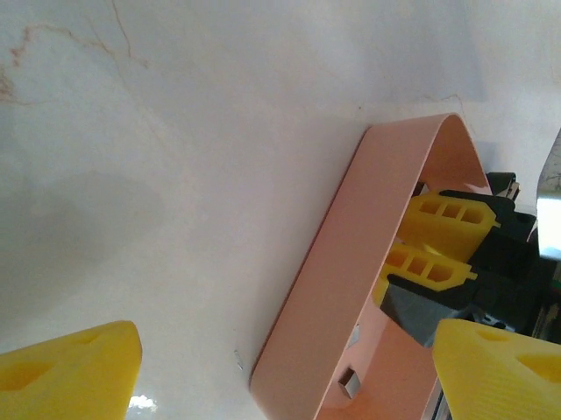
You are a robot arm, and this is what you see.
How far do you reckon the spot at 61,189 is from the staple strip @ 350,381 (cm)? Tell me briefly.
20 cm
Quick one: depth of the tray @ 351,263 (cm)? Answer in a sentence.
The camera is 15 cm from the tray @ 351,263.
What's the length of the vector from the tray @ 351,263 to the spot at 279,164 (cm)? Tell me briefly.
Looks like 5 cm.
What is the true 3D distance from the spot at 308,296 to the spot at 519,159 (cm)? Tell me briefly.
About 39 cm, straight-line.
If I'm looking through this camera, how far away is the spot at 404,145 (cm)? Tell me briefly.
Somewhere near 16 cm.
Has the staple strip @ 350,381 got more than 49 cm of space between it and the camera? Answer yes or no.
No
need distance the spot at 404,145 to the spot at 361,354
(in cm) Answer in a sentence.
They're about 15 cm apart.
